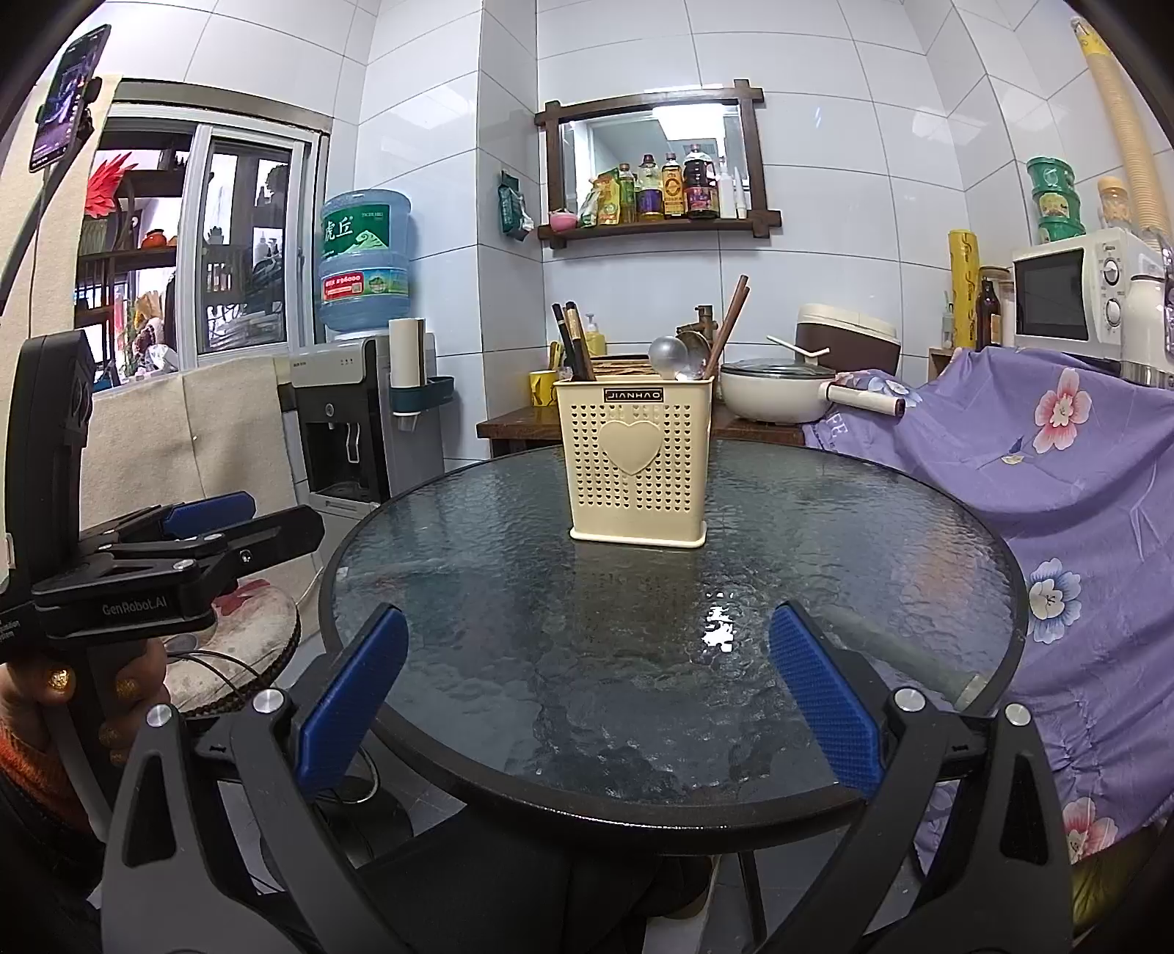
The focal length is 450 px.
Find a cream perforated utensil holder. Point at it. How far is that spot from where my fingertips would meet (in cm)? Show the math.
Where the fingertips would meet: at (590, 600), depth ≈ 12.9 cm
Cream perforated utensil holder: at (633, 435), depth ≈ 40.4 cm
Forward = object depth - fingertip depth = 40.4 - 12.9 = 27.5 cm
Right of the fingertips ≈ 4.1 cm
Down from the fingertips ≈ -7.3 cm
Total distance = √(forward² + right² + down²) = √(27.5² + 4.1² + (-7.3)²) = 28.7 cm
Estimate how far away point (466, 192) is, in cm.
103.9
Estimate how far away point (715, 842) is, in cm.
14.5
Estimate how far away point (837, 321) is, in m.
0.991
